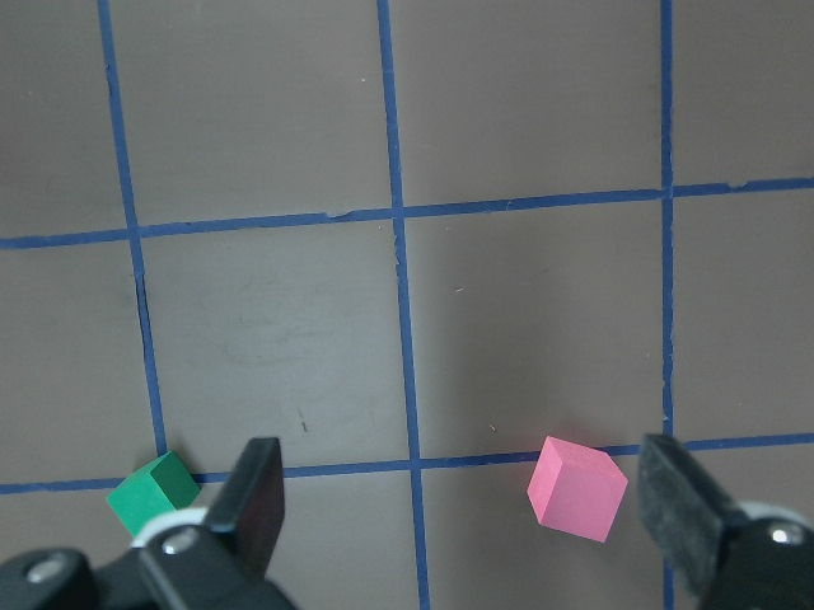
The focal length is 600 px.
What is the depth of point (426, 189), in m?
0.53
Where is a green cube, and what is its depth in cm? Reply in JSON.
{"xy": [159, 488], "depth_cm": 51.7}
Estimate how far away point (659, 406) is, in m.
0.56
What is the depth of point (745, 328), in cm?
54.3
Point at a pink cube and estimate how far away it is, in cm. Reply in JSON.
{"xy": [578, 486], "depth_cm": 49.5}
